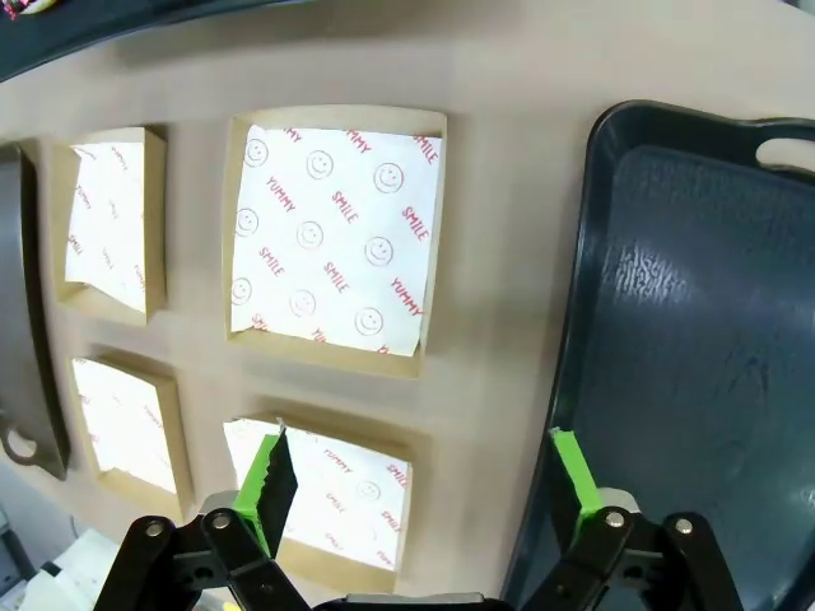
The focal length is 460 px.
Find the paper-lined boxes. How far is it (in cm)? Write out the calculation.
Location: (338, 234)
Opposite edges: (321, 363), (339, 105)
Span in pixels = √((339 − 321)² + (363 − 105)²) = 259 px
True span ≈ 15.7 cm
Distance from the camera = focal length × true span / span in pixels = 460 × 15.7 / 259 = 27.9 cm
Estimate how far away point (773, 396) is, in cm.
22.5
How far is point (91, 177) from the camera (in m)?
0.31
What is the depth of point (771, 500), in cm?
23.9
